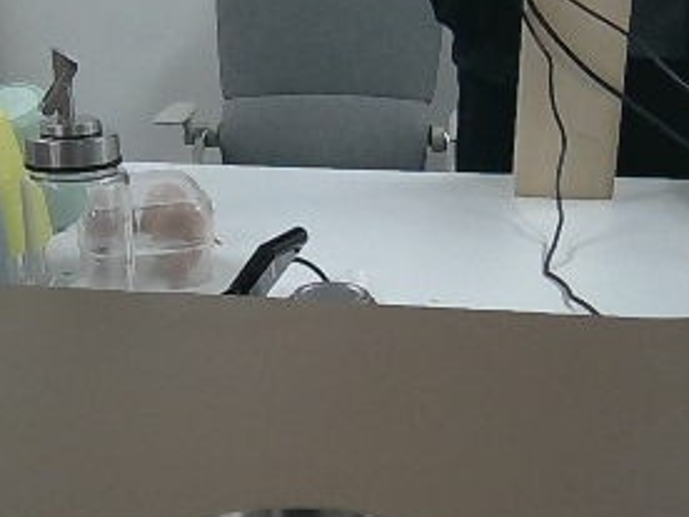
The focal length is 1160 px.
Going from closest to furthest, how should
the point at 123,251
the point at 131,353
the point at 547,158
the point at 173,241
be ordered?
the point at 131,353, the point at 123,251, the point at 173,241, the point at 547,158

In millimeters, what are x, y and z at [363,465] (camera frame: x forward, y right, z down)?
(400, 6, 72)

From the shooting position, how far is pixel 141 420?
431 mm

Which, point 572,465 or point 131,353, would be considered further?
point 131,353

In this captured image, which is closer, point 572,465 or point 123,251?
point 572,465

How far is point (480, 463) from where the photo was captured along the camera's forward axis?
1.326ft

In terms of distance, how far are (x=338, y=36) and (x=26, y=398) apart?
1861 mm

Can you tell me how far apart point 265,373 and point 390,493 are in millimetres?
108

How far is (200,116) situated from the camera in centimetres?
246.7

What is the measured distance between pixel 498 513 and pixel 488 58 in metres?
1.089

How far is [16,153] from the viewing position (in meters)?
0.694

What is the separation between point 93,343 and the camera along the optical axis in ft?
1.644

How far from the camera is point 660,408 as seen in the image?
1.468ft

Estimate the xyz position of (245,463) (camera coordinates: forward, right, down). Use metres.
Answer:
(0.401, -0.034, 0.071)

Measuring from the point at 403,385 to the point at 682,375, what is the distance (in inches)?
4.52

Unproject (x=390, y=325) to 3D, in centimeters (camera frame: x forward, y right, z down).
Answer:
(52.5, 2.1, 3.1)

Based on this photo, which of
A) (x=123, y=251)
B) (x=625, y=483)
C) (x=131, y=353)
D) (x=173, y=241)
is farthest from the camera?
(x=173, y=241)

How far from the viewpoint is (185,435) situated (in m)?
0.420

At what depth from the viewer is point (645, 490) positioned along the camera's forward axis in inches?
15.31

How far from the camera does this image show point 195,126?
8.077ft

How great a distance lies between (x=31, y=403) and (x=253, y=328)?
0.374 feet

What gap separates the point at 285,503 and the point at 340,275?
1.786 ft
